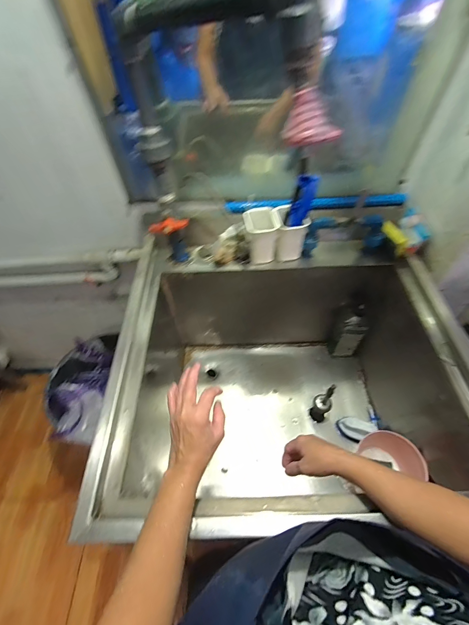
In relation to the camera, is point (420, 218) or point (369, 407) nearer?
point (420, 218)

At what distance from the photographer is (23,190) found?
0.794 metres

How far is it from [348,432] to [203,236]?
719mm

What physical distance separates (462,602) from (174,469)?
12.31 inches

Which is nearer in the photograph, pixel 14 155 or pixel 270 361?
pixel 14 155

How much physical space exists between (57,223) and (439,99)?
1.013m

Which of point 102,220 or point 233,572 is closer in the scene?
point 233,572

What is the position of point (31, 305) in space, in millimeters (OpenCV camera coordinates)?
(-851, -29, 1246)

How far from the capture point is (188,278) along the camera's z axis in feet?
2.676

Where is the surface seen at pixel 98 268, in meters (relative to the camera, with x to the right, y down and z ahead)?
(-0.466, -0.152, 1.025)

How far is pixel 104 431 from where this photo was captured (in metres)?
0.518

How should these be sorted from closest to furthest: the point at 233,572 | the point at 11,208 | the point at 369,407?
the point at 233,572
the point at 11,208
the point at 369,407

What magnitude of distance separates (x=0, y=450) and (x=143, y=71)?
64.93 inches

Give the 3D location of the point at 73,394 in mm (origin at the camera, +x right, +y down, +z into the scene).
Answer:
(-481, 249, 887)

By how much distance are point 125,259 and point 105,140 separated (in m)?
0.343

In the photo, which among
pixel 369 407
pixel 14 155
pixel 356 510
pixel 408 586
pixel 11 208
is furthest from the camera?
pixel 369 407

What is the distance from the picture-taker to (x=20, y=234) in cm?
92.9

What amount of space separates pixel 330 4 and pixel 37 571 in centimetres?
343.9

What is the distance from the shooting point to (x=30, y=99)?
0.638 metres

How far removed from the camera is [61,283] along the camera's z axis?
112.6 centimetres

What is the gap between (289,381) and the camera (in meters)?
1.074

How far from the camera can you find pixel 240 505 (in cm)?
46.9

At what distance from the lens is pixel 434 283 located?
71.0cm
